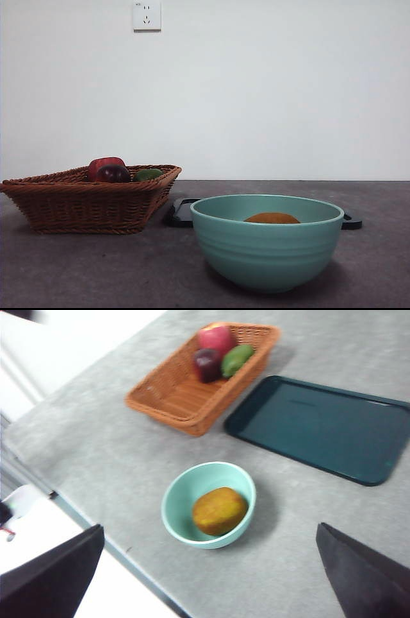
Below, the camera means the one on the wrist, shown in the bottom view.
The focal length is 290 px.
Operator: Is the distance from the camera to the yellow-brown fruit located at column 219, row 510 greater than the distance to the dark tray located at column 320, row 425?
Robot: no
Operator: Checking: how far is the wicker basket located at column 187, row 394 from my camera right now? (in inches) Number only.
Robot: 23.5
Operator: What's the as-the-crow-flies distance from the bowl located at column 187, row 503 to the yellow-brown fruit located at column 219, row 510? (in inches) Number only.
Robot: 2.4
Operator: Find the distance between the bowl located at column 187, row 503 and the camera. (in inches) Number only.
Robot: 15.9
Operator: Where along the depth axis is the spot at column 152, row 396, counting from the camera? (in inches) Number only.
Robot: 23.1
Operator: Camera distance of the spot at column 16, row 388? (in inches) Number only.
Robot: 50.7
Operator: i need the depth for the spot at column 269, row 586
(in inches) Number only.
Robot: 13.0
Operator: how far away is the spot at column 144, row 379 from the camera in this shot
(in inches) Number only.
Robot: 22.5
